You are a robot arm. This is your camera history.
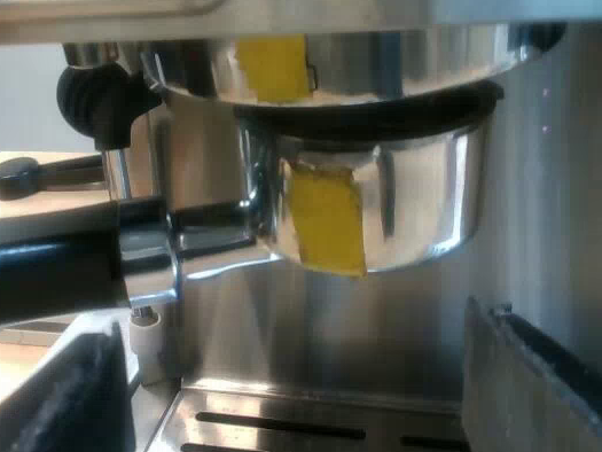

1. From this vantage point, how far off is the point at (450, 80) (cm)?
13.0
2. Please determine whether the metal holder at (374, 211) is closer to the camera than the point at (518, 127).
Yes
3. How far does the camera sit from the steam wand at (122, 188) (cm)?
24.4
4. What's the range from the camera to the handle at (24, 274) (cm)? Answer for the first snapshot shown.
16.4
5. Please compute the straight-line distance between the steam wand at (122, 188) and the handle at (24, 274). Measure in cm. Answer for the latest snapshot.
8.4
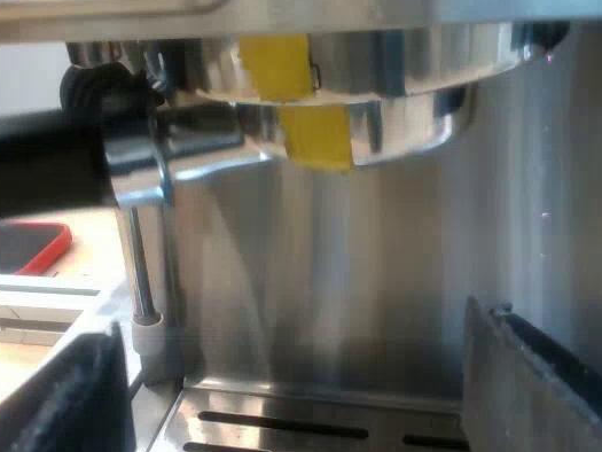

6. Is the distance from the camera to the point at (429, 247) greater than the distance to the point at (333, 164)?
Yes
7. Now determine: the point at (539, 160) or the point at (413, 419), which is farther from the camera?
point at (413, 419)
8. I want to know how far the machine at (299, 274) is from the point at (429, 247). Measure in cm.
4.8
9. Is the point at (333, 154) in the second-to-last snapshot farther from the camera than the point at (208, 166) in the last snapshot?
No
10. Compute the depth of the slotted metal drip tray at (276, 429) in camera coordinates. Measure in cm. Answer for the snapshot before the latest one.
26.1
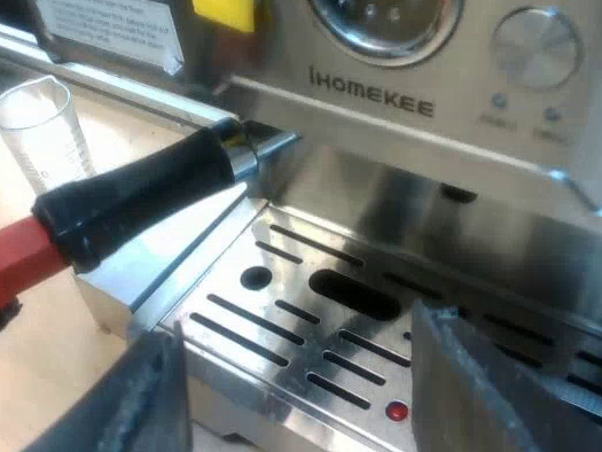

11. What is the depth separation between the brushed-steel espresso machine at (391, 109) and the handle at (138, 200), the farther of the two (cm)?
11.6
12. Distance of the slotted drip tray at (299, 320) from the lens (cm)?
38.1
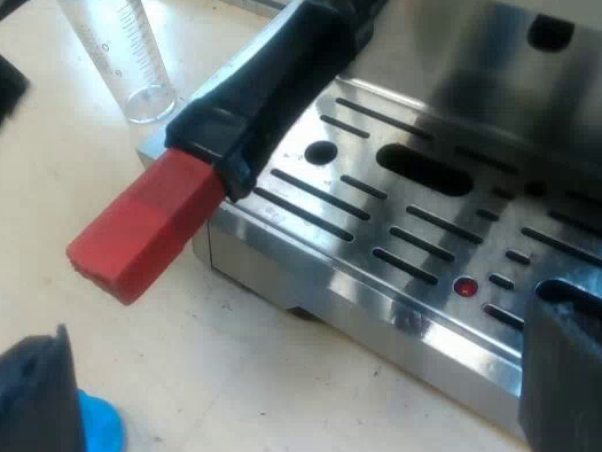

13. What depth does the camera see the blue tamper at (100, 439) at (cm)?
35.2
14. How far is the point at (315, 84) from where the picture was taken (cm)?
21.5
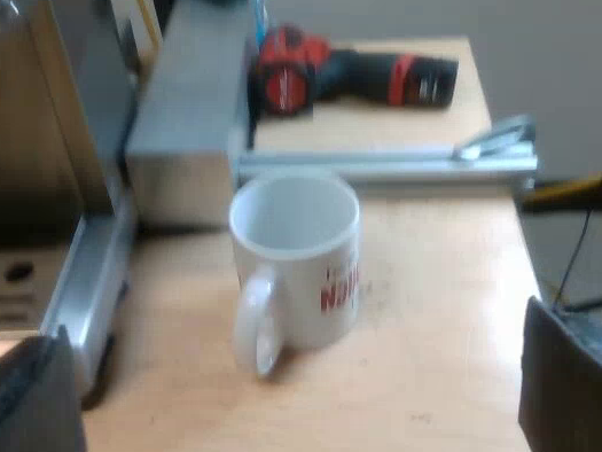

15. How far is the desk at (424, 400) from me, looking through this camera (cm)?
43.4
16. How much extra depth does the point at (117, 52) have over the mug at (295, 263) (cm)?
12.2
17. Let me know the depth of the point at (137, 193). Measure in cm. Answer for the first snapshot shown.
24.7
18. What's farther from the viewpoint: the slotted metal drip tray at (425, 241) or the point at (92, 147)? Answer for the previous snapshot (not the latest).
point at (92, 147)
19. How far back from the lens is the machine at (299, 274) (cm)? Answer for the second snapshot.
25.5
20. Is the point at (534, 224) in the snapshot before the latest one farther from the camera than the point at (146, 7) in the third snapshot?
Yes
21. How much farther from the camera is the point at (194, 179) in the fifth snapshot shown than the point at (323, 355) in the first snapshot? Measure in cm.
25.3
